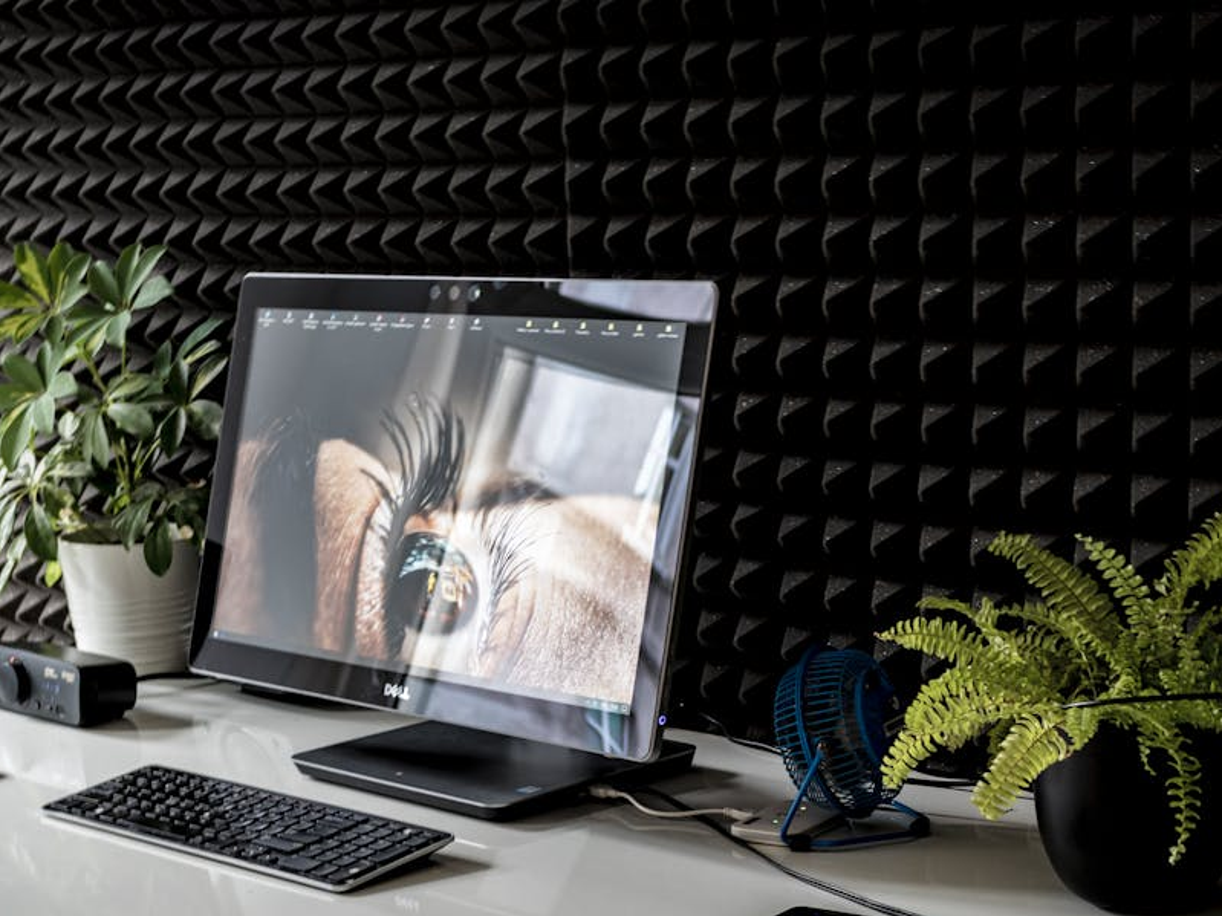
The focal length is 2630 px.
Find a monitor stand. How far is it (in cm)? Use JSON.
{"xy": [477, 769], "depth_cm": 232.9}
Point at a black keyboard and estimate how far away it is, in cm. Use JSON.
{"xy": [251, 828], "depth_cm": 214.5}
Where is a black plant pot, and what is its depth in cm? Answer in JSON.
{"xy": [1137, 826], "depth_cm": 192.7}
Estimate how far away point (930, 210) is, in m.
2.349
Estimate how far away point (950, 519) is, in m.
2.375
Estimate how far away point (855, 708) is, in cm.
216.0
